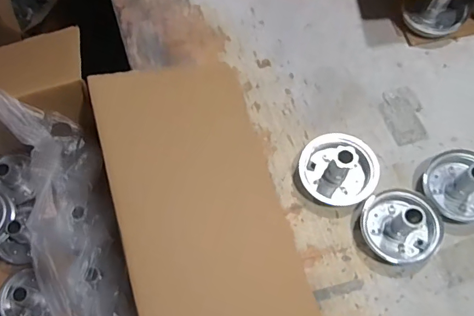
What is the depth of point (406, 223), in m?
0.48
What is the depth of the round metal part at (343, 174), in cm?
52.7
